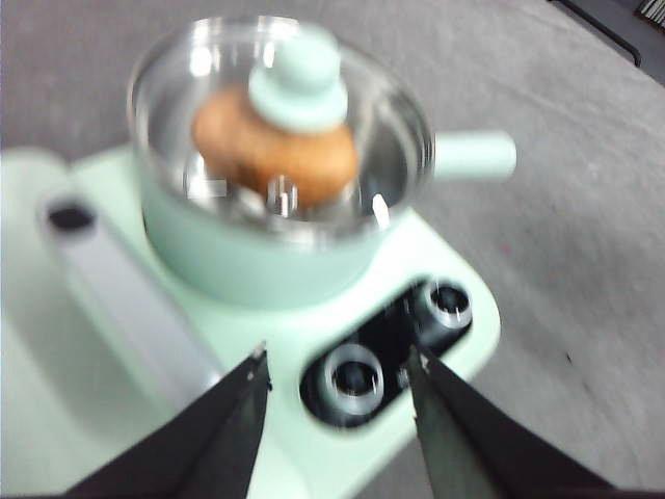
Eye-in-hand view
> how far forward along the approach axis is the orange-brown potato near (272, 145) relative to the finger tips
14.8 cm.
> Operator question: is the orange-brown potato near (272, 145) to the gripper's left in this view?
Yes.
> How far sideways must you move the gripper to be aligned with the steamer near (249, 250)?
Left by 4.3 cm.
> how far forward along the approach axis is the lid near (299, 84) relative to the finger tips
12.9 cm.
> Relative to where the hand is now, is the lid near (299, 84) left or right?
Left.
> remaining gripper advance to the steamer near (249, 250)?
10.0 cm.
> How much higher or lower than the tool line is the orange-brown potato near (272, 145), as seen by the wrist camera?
Up by 3.6 cm.
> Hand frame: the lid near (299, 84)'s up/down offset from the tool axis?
Up by 6.6 cm.
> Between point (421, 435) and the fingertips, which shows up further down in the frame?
Point (421, 435).
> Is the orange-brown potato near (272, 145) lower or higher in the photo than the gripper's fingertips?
Higher.
